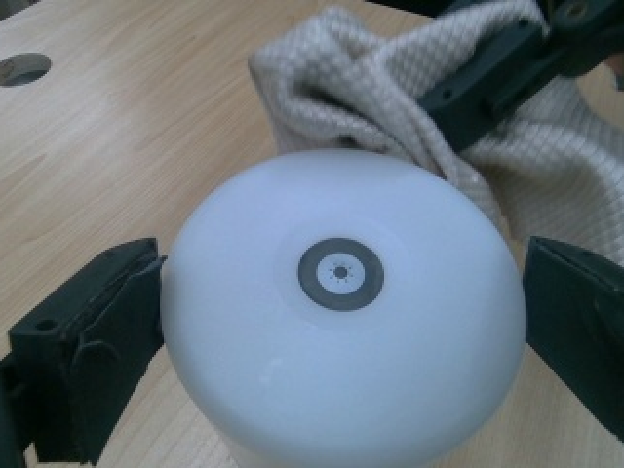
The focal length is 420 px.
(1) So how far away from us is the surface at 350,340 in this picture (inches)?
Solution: about 3.0 inches
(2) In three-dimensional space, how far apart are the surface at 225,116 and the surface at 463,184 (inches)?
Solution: about 9.0 inches
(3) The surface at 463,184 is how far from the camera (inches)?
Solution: about 5.0 inches
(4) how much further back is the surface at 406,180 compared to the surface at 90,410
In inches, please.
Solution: about 1.1 inches
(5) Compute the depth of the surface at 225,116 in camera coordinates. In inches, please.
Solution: about 12.3 inches
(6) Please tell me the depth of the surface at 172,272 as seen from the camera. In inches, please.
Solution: about 3.4 inches
